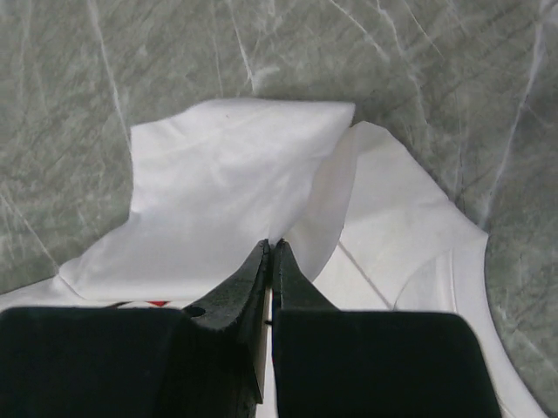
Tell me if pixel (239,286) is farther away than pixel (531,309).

no

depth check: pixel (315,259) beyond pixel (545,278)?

no

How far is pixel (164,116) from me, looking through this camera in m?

It's about 0.267 metres away.

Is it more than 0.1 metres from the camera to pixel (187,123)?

yes

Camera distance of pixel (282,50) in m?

The depth is 0.231 metres.

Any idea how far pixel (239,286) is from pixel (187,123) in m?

It comes to 0.189 metres.

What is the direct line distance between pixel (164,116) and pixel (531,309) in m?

I'd say 0.293 metres.

